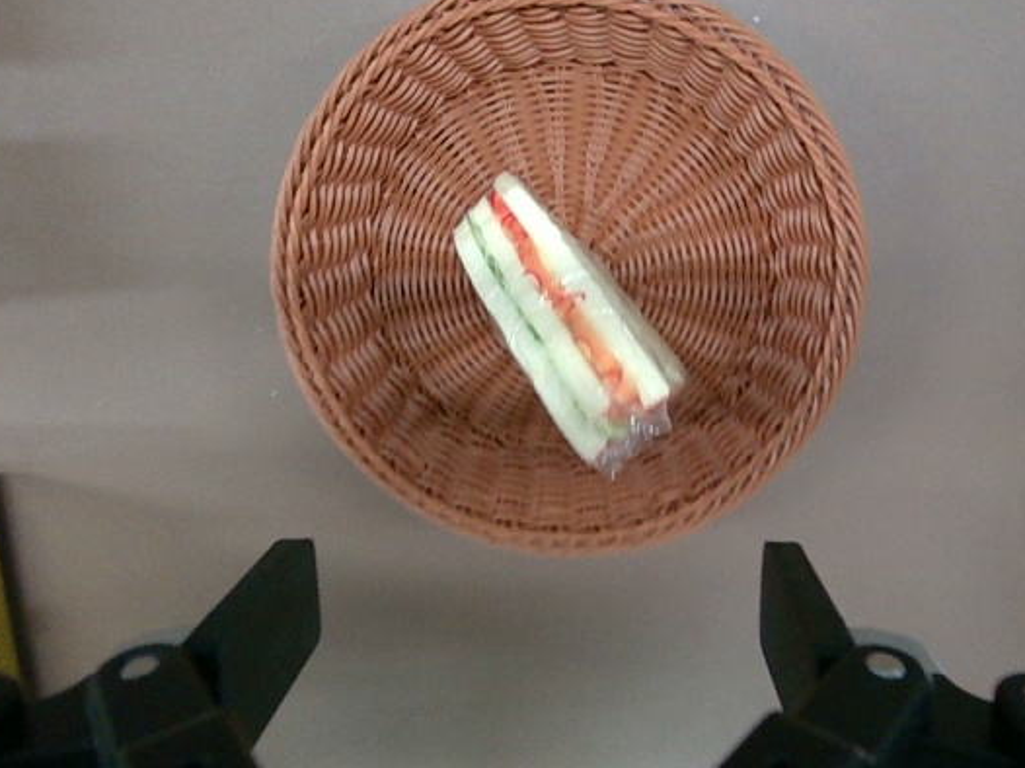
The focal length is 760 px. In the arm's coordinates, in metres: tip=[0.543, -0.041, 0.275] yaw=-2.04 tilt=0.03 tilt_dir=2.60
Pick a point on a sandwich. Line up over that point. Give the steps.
Sandwich: at (564, 320)
Going straight down, the gripper lands at: (571, 357)
Gap right in the picture ≈ -0.004 m
Gap up in the picture ≈ 0.014 m
Picture right, in the arm's axes = (cos(yaw), sin(yaw)) = (cos(-2.04), sin(-2.04)) = (-0.452, -0.892)
Picture up, in the arm's axes = (-sin(yaw), cos(yaw)) = (0.892, -0.452)
Move = gap right × picture right + gap up × picture up = -0.004 × (-0.452, -0.892) + 0.014 × (0.892, -0.452) = (0.014, -0.003) m
Goal = tip + move = (0.543, -0.041) + (0.014, -0.003) = (0.557, -0.044) m
Length of the move = √(0.014² + (-0.003)²) = 0.014 m
Lined up to begin with (within 0.02 m)? 0.014 < 0.02, so yes
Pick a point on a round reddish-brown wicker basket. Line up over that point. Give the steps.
Round reddish-brown wicker basket: at (363, 127)
Going straight down, the gripper lands at: (571, 357)
Gap right in the picture ≈ -0.103 m
Gap up in the picture ≈ 0.101 m
Picture right, in the arm's axes = (cos(yaw), sin(yaw)) = (cos(-2.04), sin(-2.04)) = (-0.452, -0.892)
Picture up, in the arm's axes = (-sin(yaw), cos(yaw)) = (0.892, -0.452)
Move = gap right × picture right + gap up × picture up = -0.103 × (-0.452, -0.892) + 0.101 × (0.892, -0.452) = (0.137, 0.046) m
Goal = tip + move = (0.543, -0.041) + (0.137, 0.046) = (0.680, 0.005) m
Length of the move = √(0.137² + 0.046²) = 0.145 m
Lined up to begin with (within 0.02 m)? 0.145 ≥ 0.02, so no
